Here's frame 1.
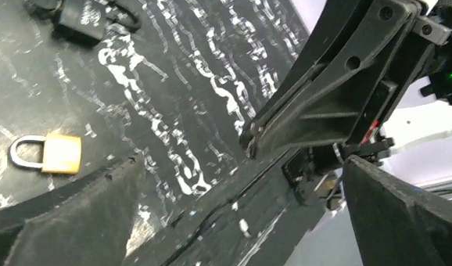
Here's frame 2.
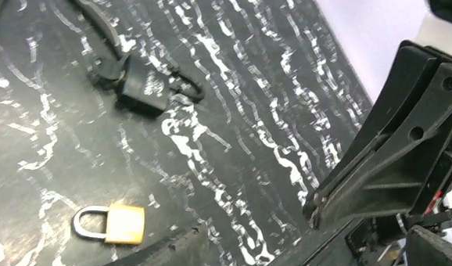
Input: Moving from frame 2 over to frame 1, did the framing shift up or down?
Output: down
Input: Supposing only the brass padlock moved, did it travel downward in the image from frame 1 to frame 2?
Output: yes
